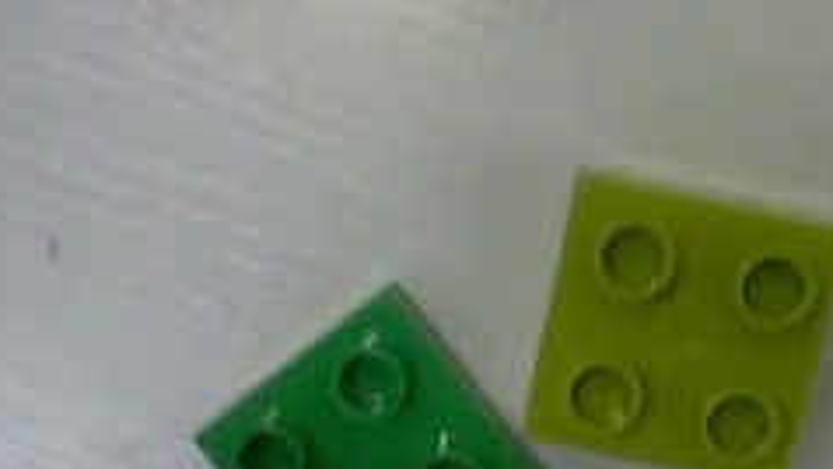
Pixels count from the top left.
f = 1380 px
1. Turn the image upside down: which of the yellow-green brick @ [680, 355] or the green brick @ [369, 453] would now appear higher?
the green brick
2. Compared with the green brick @ [369, 453], does the yellow-green brick @ [680, 355] have more room between it and the photo's bottom edge?
yes
3. After a horizontal mirror of the image, is the green brick @ [369, 453] found to the right or left of the yellow-green brick @ [680, 355]?
right
4. The yellow-green brick @ [680, 355] lands on which side, left or right, if the image is flipped side-to-side?
left
